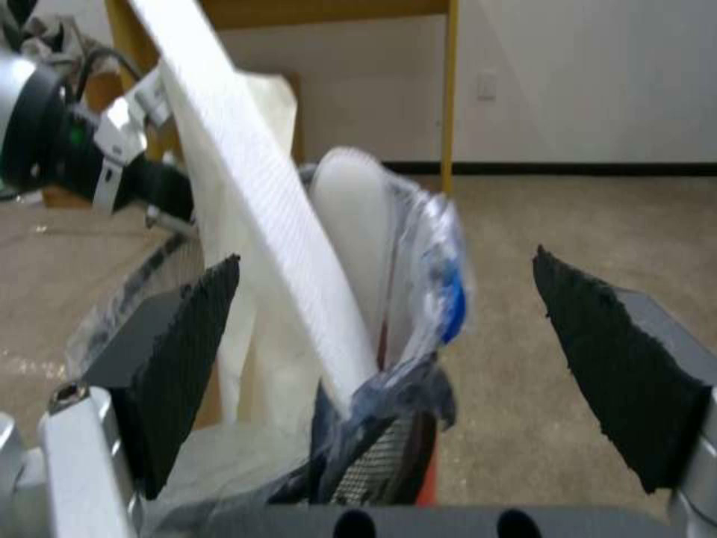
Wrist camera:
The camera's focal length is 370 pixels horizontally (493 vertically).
Q1. Which lies at a shorter distance from the camera: the spot at (362, 63) or the liner seen at (441, 284)?
A1. the liner seen at (441, 284)

Q2. Please report the distance between the lens and the spot at (502, 414).
A2. roughly 68 centimeters

Q3. From the liner seen at (441, 284), how far is the spot at (586, 183)?
A3. roughly 179 centimeters

Q4. Estimate the camera's range to the spot at (314, 129).
A4. roughly 189 centimeters

Q5. I'd like to know the distance between the spot at (375, 35) and the spot at (314, 129).
A5. roughly 45 centimeters

Q6. how far is it the spot at (466, 101) to the spot at (502, 414)
A6. roughly 140 centimeters

Q7. Which is nearer to us in this shot, the spot at (375, 35) or the spot at (501, 426)?
A7. the spot at (501, 426)

